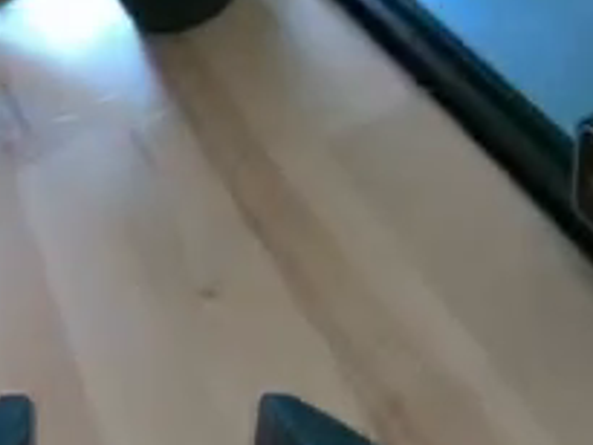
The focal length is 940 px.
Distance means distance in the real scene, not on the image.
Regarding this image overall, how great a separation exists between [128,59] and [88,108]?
42mm

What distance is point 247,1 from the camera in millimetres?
553

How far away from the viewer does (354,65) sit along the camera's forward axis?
0.489 m

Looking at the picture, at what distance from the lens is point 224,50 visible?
1.727 ft

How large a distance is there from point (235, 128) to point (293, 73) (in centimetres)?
4.4

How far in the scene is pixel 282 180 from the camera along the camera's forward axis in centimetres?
44.7

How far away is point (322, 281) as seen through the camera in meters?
0.400

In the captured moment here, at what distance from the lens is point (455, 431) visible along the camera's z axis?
0.342 m

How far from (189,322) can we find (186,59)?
0.614 feet

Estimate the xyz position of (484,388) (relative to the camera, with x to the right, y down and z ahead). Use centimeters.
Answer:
(6.3, 5.9, 35.1)

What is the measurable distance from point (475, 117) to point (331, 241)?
0.083 meters

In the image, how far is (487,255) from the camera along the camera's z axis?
38.9cm

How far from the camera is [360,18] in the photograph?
51.5 cm

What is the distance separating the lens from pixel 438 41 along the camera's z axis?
0.477 m

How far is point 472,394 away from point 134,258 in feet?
0.544

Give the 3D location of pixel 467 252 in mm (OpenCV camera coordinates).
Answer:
(63, 12, 392)

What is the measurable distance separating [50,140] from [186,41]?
9.6 centimetres

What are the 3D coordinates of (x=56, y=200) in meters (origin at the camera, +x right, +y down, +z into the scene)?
(-0.125, -0.012, 0.480)

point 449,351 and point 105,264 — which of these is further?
point 105,264
